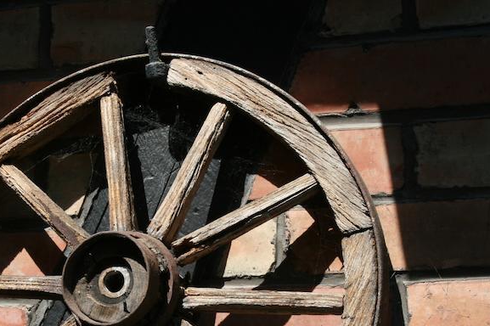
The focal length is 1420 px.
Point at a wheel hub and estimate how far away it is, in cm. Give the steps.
Pixel: (121, 284)
Edge pixels: (63, 283), (176, 285)
Apparent size = sqrt((176 - 63)^2 + (285 - 283)^2) = 113 px
True size ≈ 10.0 cm
Depth = focal length * true size / apparent size = 1420 * 10.0 / 113 = 125.7 cm
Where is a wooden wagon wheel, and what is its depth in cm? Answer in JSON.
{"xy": [147, 298], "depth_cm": 122.8}
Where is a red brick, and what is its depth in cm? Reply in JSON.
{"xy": [426, 74], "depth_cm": 134.8}
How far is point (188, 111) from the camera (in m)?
1.36
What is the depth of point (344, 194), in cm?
123.6
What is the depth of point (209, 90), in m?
1.29
